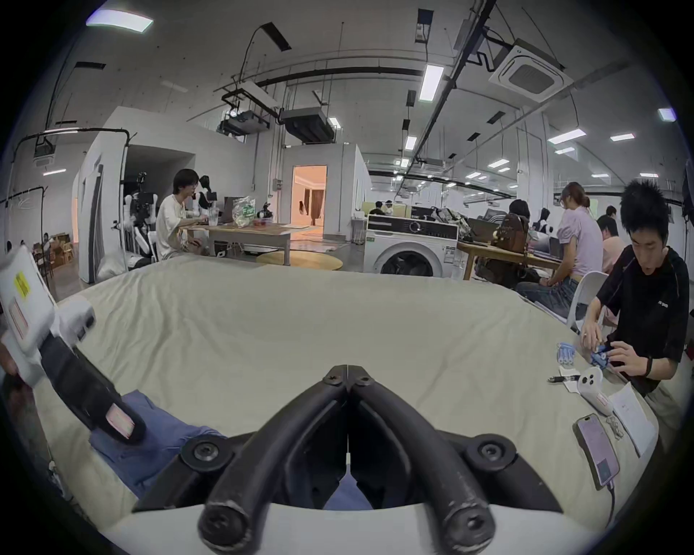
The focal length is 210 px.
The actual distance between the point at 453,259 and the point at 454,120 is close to 25.7 ft.
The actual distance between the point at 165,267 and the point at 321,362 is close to 3.3 ft.
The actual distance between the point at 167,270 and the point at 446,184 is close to 27.2 ft.
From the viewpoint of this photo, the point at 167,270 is 2.4 ft away.
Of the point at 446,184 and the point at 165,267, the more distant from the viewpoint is the point at 446,184.
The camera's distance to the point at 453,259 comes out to 3.9 ft.
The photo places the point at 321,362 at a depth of 1.1 ft.
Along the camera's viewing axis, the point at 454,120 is 17.8 ft out.
